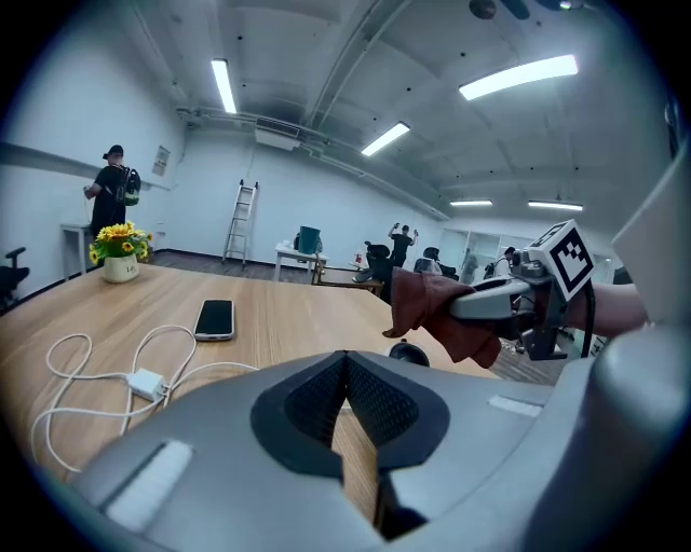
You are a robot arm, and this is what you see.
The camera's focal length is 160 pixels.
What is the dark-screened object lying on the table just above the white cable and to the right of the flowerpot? It is a smartphone.
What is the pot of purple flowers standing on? A wooden table, but the flowers are yellow.
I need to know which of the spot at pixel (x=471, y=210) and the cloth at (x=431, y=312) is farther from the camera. spot at pixel (x=471, y=210)
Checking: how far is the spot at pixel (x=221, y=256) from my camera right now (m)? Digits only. 3.18
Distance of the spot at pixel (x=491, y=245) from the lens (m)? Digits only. 3.93
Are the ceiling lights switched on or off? The ceiling lights are switched on.
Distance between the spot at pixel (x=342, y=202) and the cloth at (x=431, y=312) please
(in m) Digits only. 4.29
